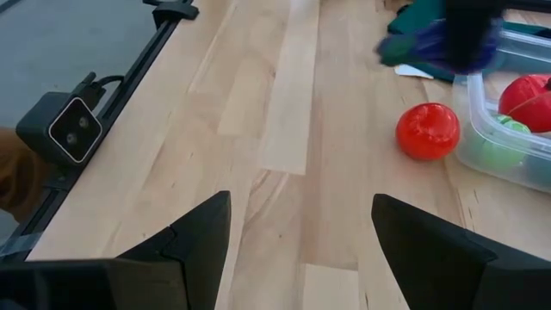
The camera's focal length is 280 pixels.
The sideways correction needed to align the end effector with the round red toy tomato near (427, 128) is 12.8cm right.
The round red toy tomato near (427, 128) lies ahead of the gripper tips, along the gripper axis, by 15.0cm.
